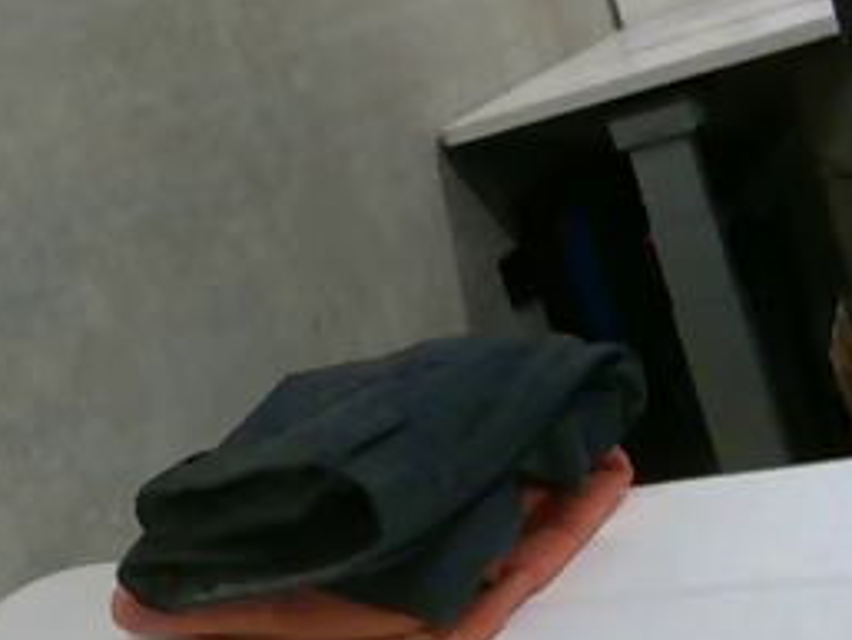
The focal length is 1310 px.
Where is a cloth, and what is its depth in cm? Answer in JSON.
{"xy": [369, 482], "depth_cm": 56.0}
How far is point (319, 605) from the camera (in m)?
0.627
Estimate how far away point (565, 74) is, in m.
2.095
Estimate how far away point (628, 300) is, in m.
1.982
